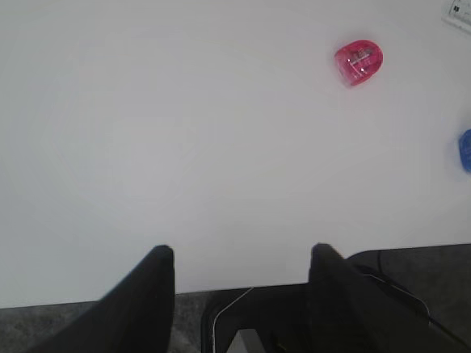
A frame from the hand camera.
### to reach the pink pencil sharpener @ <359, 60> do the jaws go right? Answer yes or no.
yes

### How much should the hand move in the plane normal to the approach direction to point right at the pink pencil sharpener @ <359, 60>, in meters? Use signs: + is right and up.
(0.111, 0.034)

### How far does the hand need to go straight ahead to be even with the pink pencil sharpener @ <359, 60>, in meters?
0.281

